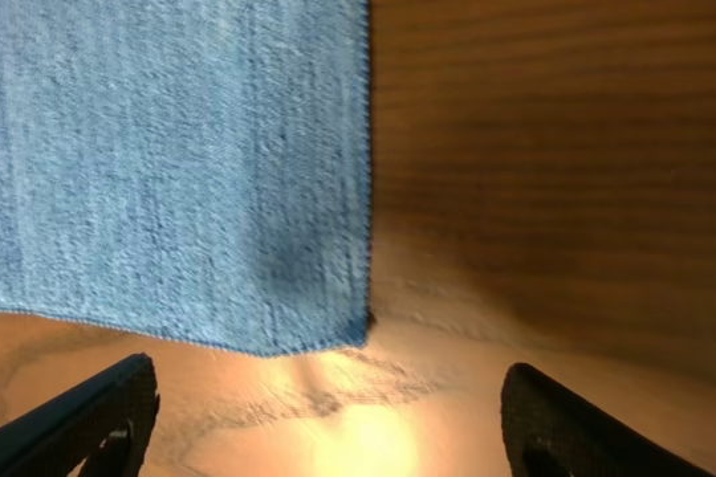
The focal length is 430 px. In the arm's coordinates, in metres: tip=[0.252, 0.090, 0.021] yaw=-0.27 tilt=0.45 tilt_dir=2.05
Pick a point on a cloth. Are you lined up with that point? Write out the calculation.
Cloth: pixel (138, 130)
Spot straight below the gripper: (363, 345)
Offset right in the image ≈ -0.078 m
Offset up in the image ≈ 0.065 m
Image right, in the arm's axes = (cos(yaw), sin(yaw)) = (cos(-0.27), sin(-0.27)) = (0.964, -0.267)
Image up, in the arm's axes = (-sin(yaw), cos(yaw)) = (0.267, 0.964)
Move = offset right × image right + offset up × image up = -0.078 × (0.964, -0.267) + 0.065 × (0.267, 0.964) = (-0.058, 0.083) m
New position = tip + move = (0.252, 0.090) + (-0.058, 0.083) = (0.194, 0.173) m
Length of the move = √((-0.058)² + 0.083²) = 0.101 m
Lined up (within 0.02 m)? 0.101 ≥ 0.02, so no
